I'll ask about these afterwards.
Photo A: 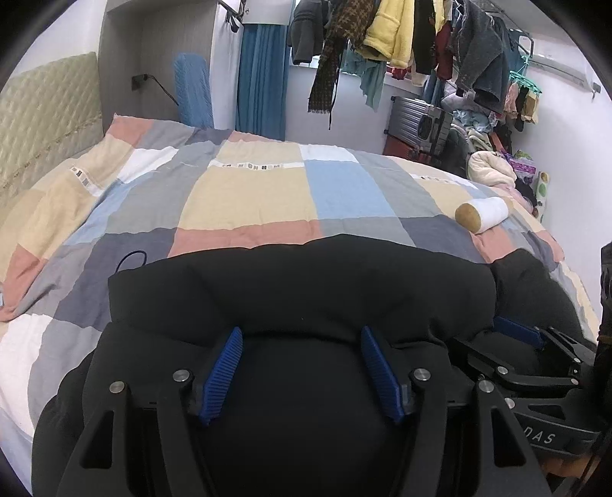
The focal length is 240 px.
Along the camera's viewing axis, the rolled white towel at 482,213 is 40.8 centimetres out.
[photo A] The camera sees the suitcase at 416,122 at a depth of 142.0 centimetres.
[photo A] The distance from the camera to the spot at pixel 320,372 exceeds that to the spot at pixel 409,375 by 2.8 centimetres.
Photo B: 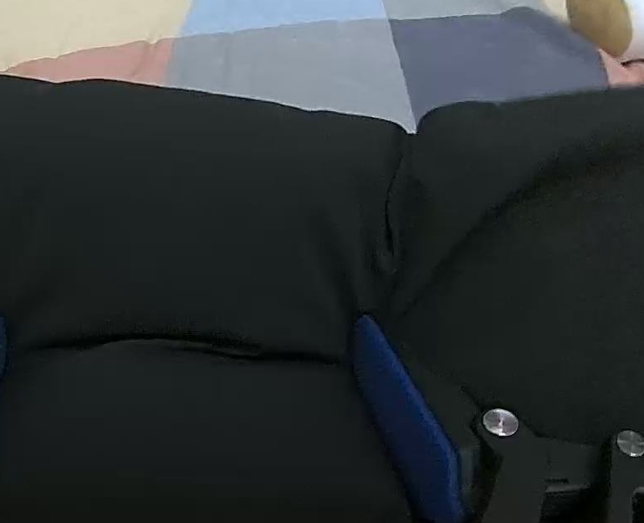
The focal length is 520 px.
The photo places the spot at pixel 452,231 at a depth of 12.4 centimetres.
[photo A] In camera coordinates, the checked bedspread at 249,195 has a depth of 42.4 centimetres.
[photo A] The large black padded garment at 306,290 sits 12.0 centimetres from the camera.
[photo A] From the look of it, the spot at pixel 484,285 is 13.4 centimetres from the camera.
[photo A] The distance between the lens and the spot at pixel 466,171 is 144.1 centimetres.
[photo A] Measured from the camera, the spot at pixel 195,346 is 10.9 centimetres away.
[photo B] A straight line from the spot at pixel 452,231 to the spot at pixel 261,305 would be 5.0 centimetres long.
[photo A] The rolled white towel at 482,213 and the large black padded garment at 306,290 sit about 51.1 centimetres from each other.
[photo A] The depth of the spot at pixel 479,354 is 10.2 centimetres.
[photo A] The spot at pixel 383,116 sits 178.6 centimetres from the camera.
